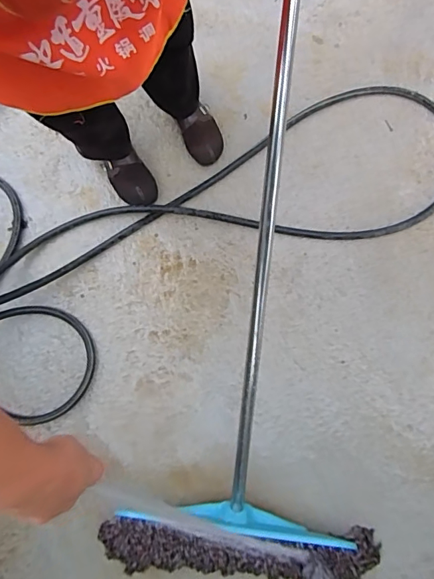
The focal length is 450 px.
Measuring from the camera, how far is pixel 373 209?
3.398ft

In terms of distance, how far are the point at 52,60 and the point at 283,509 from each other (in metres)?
0.904

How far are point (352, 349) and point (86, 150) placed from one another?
726mm

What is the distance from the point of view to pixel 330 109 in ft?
3.417

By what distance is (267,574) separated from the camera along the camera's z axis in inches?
38.61

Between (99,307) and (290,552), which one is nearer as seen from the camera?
(290,552)

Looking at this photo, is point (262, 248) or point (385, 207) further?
point (385, 207)

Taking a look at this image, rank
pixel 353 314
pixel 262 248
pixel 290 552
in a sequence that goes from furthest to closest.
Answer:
pixel 353 314, pixel 290 552, pixel 262 248

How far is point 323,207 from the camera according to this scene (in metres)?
1.051

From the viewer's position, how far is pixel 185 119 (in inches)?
40.31

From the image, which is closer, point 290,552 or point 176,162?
point 290,552

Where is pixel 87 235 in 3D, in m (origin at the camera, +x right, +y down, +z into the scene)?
(-0.304, -0.133, 1.070)

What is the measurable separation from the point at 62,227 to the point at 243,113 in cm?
51.4

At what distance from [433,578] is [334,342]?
47.0 cm

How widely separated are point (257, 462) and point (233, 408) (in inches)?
4.42

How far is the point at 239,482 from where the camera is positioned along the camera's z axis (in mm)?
918

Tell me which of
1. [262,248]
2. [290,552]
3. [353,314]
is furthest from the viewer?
[353,314]

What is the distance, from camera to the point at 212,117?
1.051 metres

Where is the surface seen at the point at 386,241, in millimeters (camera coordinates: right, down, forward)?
(394, -115, 1029)

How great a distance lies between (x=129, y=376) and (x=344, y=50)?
95.2 cm

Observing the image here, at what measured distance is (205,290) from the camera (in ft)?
3.415

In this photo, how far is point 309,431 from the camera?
1.014m

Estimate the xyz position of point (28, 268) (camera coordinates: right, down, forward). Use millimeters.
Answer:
(-431, -58, 1063)
